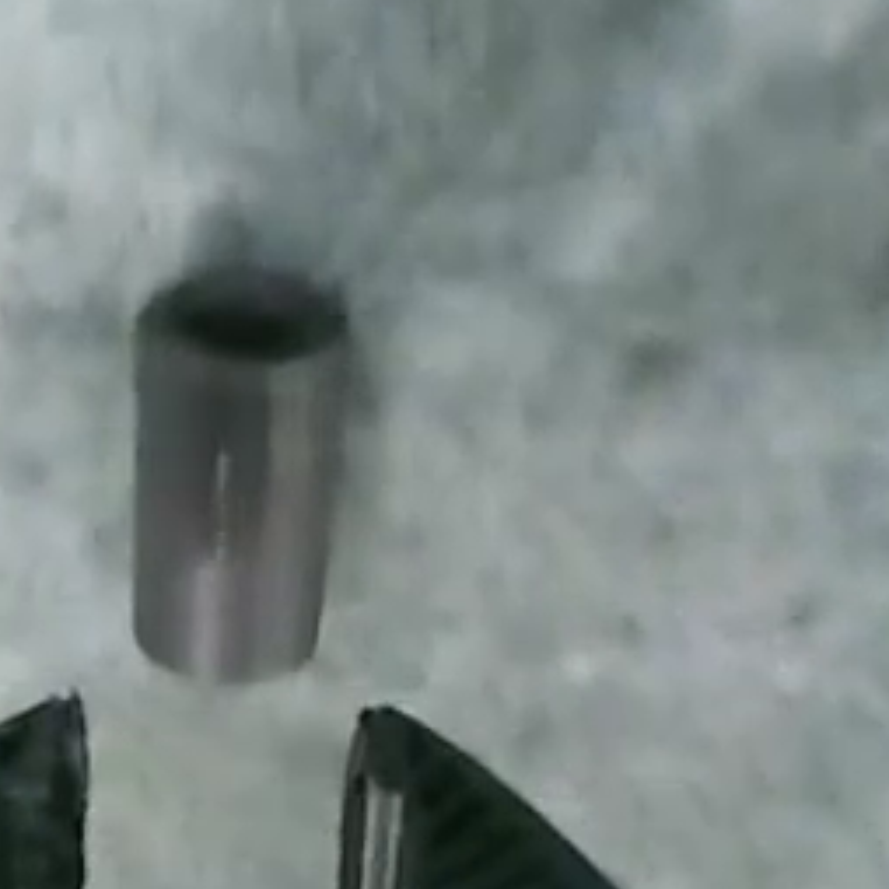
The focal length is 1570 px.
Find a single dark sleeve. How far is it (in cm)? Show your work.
Location: (243, 474)
Opposite edges: (245, 264), (245, 680)
Span in pixels = 680 − 264 = 416 px
Real span ≈ 3.9 cm
Distance = focal length × real span / span in pixels = 1570 × 3.9 / 416 = 14.7 cm
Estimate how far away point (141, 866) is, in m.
0.182
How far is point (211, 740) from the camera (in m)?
0.169
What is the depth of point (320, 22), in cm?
12.5
